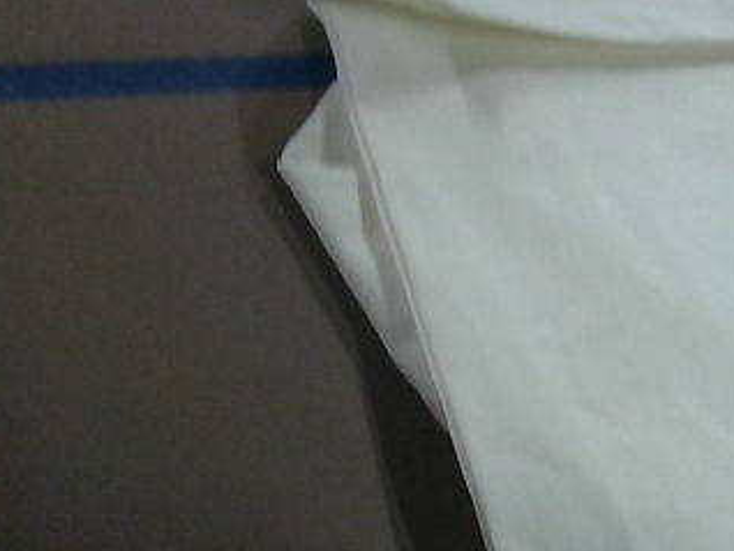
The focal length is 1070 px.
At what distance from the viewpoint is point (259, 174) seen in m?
0.268

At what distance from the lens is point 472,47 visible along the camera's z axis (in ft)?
0.885

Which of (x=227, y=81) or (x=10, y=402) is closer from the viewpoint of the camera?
(x=10, y=402)

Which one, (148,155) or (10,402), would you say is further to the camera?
(148,155)

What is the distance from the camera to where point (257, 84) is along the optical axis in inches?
10.84

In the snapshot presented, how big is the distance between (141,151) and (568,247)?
0.106 metres

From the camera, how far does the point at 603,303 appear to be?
25.6 centimetres

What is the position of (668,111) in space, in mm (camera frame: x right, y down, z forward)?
(79, -43, 277)

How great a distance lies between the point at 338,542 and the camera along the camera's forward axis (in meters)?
0.240

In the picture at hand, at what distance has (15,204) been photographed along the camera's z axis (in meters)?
0.259

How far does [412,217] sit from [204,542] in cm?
8.7

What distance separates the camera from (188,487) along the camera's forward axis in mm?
241

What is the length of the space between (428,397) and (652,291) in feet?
0.204

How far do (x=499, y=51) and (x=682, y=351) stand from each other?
0.088 metres

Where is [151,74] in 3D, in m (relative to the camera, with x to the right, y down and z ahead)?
(-0.053, -0.050, 0.273)

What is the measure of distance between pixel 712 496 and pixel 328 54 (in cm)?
14.5

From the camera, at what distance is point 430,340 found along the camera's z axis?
0.813 feet

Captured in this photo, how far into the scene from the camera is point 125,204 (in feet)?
0.858

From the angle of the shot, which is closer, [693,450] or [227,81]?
[693,450]

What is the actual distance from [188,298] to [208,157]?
3.6 cm

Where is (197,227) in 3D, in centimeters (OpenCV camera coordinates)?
(-4.0, -1.2, 26.2)
